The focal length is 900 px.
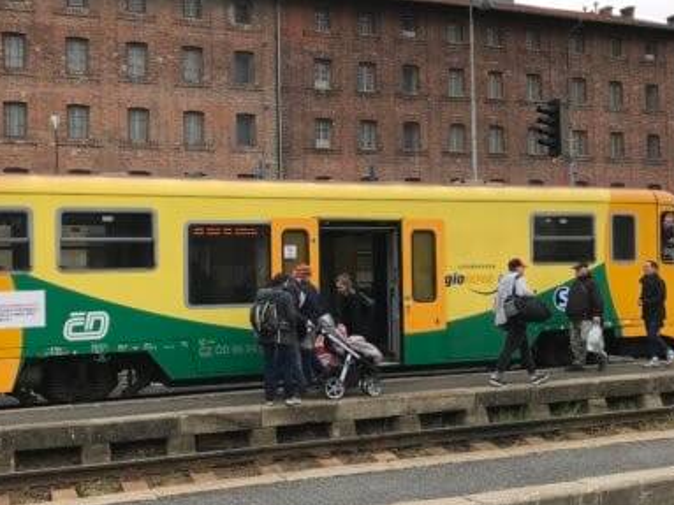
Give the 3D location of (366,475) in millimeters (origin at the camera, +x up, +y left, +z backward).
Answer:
(-2102, -279, -8529)

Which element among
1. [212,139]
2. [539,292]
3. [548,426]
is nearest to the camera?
[548,426]

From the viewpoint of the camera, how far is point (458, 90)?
4963 centimetres

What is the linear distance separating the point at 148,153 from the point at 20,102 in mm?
6236

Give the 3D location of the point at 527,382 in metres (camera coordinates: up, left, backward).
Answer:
(-1.75, -2.55, -12.31)

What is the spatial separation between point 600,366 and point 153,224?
678 centimetres

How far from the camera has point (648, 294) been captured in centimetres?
1386

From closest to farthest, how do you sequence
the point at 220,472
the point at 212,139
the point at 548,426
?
1. the point at 220,472
2. the point at 548,426
3. the point at 212,139

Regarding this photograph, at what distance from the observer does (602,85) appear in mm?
53243

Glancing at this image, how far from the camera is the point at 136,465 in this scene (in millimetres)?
8657

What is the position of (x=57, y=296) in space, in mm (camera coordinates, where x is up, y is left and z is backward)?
(-547, 3481, -11104)

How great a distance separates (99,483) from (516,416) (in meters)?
5.40

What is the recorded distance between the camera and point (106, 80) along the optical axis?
138 ft

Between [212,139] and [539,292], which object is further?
[212,139]

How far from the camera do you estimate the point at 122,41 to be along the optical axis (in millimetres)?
42354

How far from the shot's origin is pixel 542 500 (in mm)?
5952

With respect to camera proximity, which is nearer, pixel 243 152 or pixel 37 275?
pixel 37 275

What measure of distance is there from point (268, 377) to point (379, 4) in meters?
39.8

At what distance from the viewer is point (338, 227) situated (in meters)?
12.7

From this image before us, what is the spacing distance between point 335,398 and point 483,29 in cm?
4232

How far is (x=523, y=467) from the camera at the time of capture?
8.79 m

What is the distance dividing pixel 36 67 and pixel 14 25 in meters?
2.07

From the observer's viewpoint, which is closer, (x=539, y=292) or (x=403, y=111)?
(x=539, y=292)
